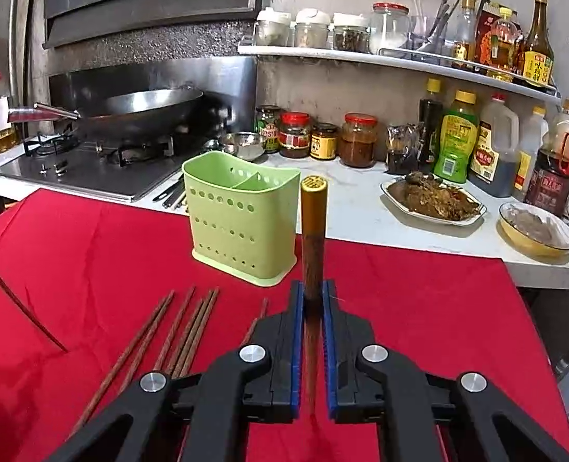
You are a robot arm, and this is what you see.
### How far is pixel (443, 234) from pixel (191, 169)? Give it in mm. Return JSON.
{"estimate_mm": 435}

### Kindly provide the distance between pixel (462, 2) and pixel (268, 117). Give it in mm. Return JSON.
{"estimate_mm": 588}

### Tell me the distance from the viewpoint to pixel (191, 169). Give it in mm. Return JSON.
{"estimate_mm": 409}

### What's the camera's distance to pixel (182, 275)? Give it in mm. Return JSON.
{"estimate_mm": 417}

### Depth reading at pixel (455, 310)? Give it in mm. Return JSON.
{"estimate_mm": 364}

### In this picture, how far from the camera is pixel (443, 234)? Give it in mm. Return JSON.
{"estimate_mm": 527}

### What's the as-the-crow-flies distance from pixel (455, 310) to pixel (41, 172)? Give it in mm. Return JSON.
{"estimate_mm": 995}

